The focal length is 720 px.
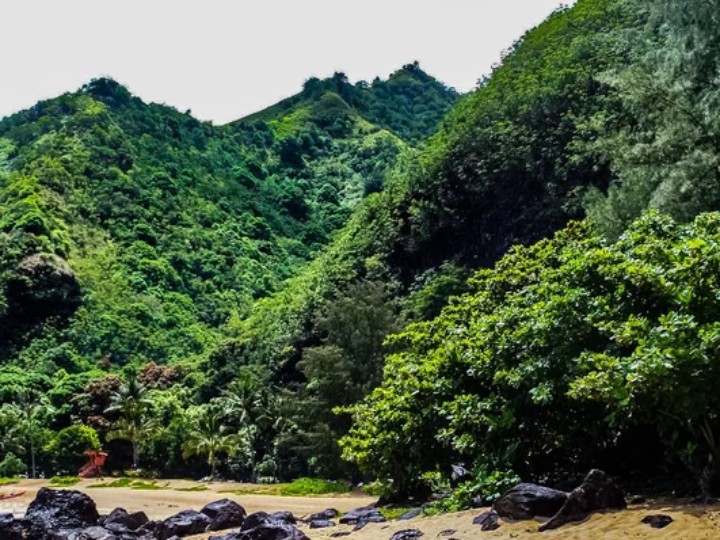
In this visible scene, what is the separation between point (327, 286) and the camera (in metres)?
59.1

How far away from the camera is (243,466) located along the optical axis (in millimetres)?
51974

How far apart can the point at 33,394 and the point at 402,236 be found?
40.3m

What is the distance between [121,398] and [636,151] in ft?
158

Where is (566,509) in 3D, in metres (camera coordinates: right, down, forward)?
(3.41, 3.96, 11.86)

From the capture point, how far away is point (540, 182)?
48.0m

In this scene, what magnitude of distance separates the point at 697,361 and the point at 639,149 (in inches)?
511

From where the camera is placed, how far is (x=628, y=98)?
21761mm

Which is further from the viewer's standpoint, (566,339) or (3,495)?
(3,495)

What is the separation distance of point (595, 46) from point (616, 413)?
153 feet

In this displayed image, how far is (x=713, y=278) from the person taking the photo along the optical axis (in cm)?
1131

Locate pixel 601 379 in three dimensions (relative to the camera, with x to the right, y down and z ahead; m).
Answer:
(3.73, 1.69, 11.04)

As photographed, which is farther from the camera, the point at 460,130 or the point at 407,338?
the point at 460,130

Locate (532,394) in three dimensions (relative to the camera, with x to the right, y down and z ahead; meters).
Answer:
(3.26, 2.34, 13.54)

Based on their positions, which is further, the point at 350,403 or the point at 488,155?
the point at 488,155

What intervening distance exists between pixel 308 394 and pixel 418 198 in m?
22.2

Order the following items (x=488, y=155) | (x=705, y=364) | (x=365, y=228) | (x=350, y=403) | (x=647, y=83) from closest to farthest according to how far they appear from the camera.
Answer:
(x=705, y=364) < (x=647, y=83) < (x=350, y=403) < (x=488, y=155) < (x=365, y=228)

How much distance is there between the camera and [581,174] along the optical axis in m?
44.1

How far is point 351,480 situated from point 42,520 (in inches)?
820

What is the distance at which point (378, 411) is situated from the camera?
17894 millimetres

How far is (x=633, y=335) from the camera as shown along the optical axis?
37.5 feet

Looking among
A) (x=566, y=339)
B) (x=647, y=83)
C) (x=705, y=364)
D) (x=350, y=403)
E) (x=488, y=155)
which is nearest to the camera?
(x=705, y=364)

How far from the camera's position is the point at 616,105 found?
4422 cm
